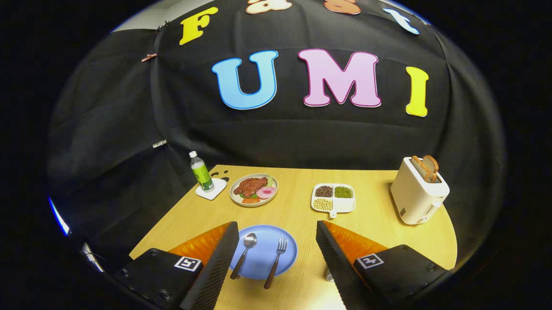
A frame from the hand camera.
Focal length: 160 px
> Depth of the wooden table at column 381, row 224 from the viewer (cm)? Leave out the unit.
36.7
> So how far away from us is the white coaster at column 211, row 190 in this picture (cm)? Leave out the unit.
66.6
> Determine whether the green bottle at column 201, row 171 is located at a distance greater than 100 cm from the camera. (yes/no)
No
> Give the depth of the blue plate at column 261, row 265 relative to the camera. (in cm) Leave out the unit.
30.7
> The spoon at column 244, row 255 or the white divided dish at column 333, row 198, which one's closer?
spoon
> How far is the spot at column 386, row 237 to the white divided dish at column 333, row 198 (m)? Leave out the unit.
0.250
